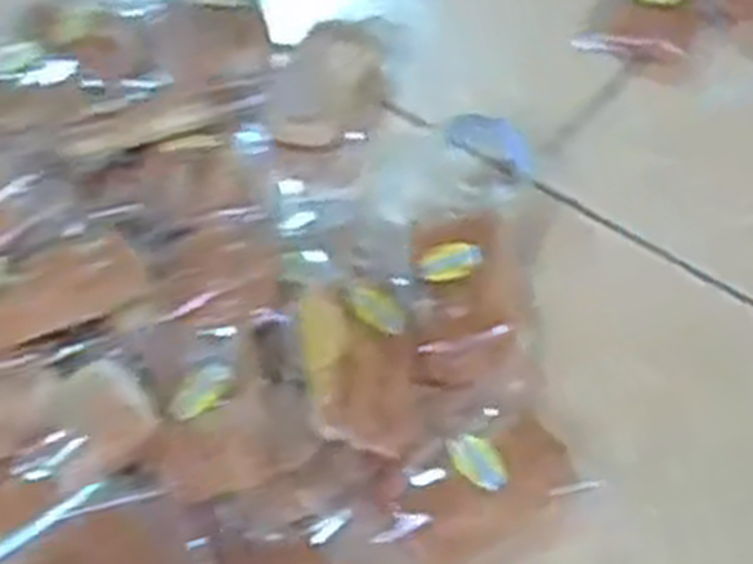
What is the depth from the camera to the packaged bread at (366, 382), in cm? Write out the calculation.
Edge pixels: (334, 289), (355, 448)
True span across the view ≈ 11.6 cm
Span in the image = √((355 - 334)² + (448 - 289)²) = 160 px
Focal length ≈ 1190 px
Depth = focal length · true span / span in the image = 1190 · 11.6 / 160 = 86.3 cm
